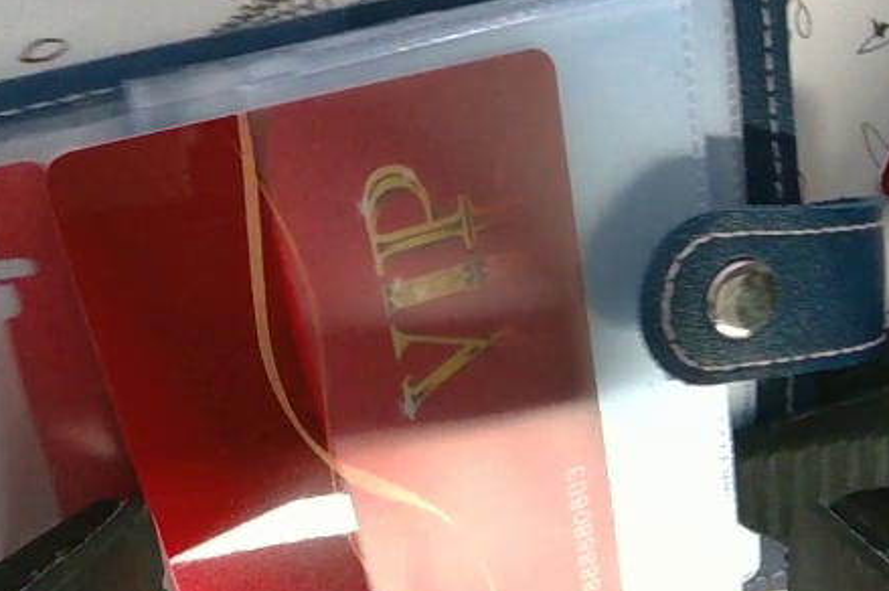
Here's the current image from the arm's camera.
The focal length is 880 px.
(1) By how much, and which way, is the open card holder at pixel (x=764, y=31) off to the side of the gripper? Tell me briefly.
Solution: Looks like 3.7 centimeters to the right.
(2) The red vip card at pixel (x=410, y=254), left or right of the fingertips, and how much? Answer in a sentence.
Solution: It comes to 0.8 centimeters to the left.
(3) Estimate depth: the red vip card at pixel (x=410, y=254). Answer in a sentence.
Solution: Its depth is about 9.7 centimeters.
(4) Tell me whether the hand should shift up or down, as the wrist camera sees it, to point at the open card holder at pixel (x=764, y=31). Tell me briefly.
Solution: Up, toward the open card holder at pixel (x=764, y=31).
(5) Compute the up-down displacement of the red vip card at pixel (x=410, y=254) from the gripper's pointing axis in the gripper's frame. Answer in a sentence.
Solution: That's 2.8 centimeters up, gripper frame.
